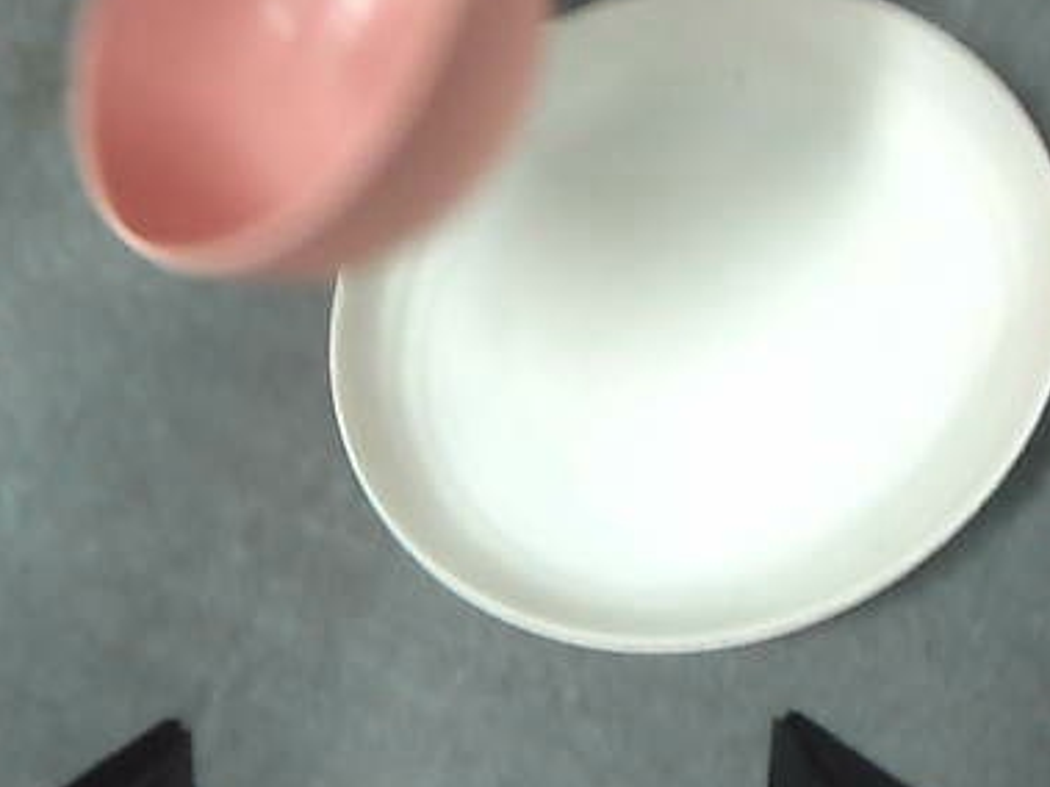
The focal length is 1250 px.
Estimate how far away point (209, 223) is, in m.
0.300
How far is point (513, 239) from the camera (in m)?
0.388
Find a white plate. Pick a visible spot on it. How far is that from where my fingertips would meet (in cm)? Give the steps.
Where the fingertips would meet: pixel (489, 759), depth ≈ 12.3 cm
White plate: pixel (724, 353), depth ≈ 35.4 cm
Forward = object depth − fingertip depth = 35.4 − 12.3 = 23.1 cm
Right of the fingertips ≈ 6.9 cm
Down from the fingertips ≈ -6.0 cm
Distance = √(forward² + right² + down²) = √(23.1² + 6.9² + (-6.0)²) = 24.8 cm
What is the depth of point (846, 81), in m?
0.365
